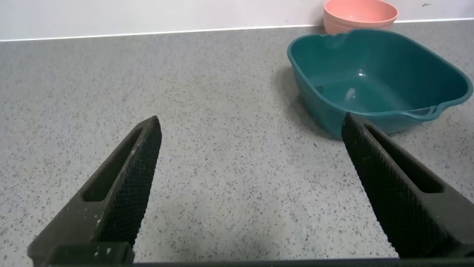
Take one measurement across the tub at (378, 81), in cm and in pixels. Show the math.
Physical span ≈ 21.2 cm
Edges: (299, 89), (462, 72)
Span in pixels = √((462 - 299)² + (89 - 72)²) = 164 px
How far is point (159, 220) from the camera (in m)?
0.265
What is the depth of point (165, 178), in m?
0.303
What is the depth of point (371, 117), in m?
0.264
